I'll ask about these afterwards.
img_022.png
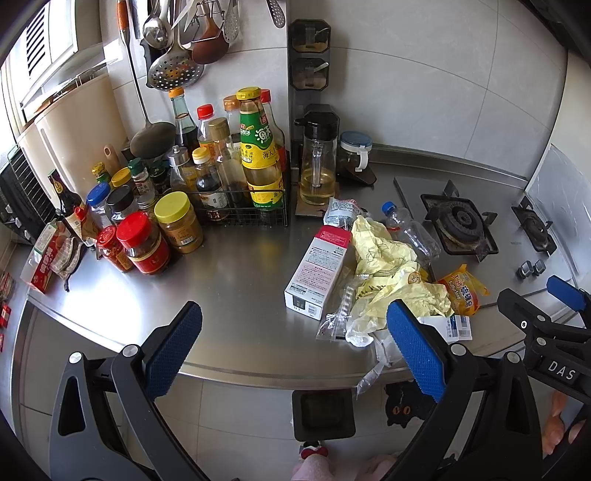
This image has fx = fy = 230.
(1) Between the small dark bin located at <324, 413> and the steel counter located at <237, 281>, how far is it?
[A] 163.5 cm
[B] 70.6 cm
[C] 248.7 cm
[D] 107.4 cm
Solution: B
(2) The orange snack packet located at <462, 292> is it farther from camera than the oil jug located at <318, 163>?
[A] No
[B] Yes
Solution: A
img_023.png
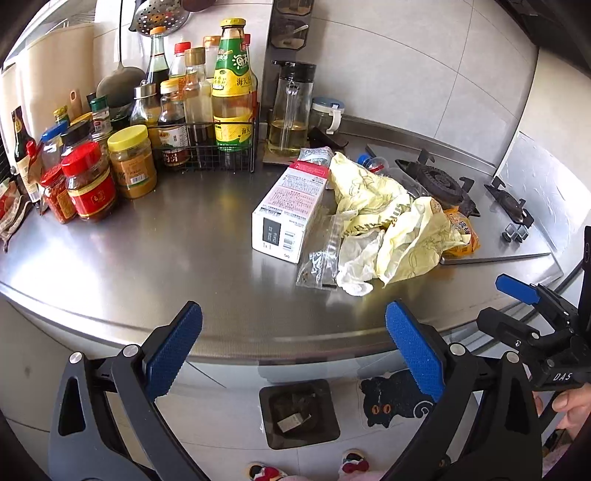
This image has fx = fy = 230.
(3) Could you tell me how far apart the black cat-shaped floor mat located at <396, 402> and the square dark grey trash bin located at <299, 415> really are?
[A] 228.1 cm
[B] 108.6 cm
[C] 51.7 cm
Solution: C
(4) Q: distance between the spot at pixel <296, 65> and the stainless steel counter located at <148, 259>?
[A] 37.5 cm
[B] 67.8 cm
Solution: A
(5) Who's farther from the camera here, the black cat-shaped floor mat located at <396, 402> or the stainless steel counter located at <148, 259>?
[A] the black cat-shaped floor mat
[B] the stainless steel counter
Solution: A
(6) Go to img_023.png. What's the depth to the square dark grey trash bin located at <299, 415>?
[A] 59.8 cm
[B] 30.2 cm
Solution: A
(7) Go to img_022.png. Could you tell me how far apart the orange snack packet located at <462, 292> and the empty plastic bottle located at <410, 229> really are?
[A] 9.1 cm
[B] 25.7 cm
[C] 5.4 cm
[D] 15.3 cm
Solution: D
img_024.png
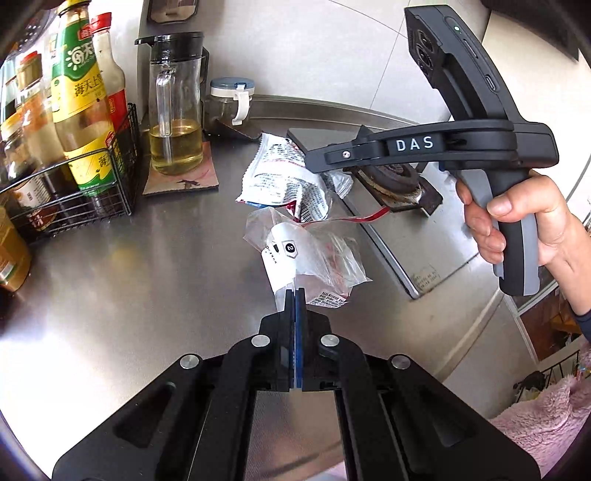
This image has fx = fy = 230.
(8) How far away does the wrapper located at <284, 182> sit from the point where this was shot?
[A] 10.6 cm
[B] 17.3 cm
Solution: B
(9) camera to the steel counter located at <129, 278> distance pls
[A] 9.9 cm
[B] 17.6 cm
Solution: B
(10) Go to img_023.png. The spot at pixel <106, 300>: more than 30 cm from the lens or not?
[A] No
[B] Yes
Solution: A
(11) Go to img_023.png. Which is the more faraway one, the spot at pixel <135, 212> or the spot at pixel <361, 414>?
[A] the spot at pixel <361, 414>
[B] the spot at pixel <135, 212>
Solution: A
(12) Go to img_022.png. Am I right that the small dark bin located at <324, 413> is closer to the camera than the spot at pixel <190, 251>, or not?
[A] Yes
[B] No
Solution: B
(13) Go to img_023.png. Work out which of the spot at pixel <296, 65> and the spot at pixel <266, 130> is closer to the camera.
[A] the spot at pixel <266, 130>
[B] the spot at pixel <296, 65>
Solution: B
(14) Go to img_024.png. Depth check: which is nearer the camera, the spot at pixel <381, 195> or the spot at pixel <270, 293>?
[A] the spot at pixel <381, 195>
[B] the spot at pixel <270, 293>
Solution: B
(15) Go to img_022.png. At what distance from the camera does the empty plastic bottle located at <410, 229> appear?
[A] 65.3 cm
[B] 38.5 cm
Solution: B
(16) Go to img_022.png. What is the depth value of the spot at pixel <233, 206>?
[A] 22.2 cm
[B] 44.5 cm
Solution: B
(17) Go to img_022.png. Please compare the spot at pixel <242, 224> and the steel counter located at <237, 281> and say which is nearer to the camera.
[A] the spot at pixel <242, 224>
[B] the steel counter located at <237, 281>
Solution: B
